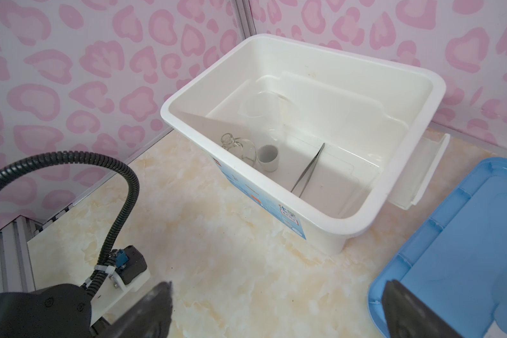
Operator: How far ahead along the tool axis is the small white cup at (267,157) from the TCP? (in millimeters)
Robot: 333 millimeters
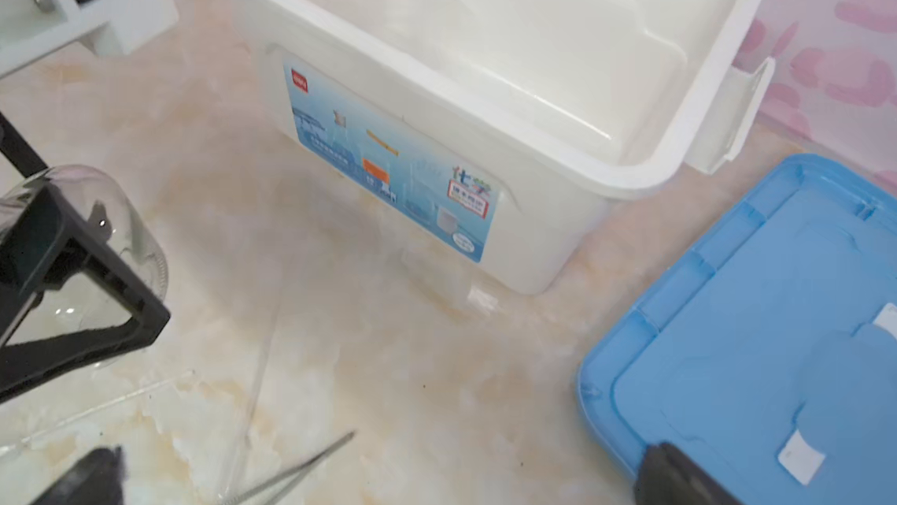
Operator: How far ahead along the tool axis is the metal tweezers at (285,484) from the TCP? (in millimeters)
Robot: 147 millimeters
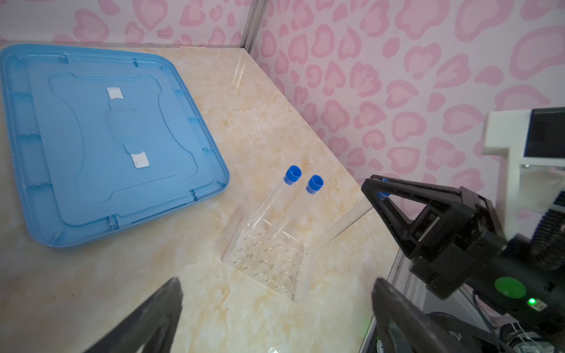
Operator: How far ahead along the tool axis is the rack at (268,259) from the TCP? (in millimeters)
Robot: 173 millimeters
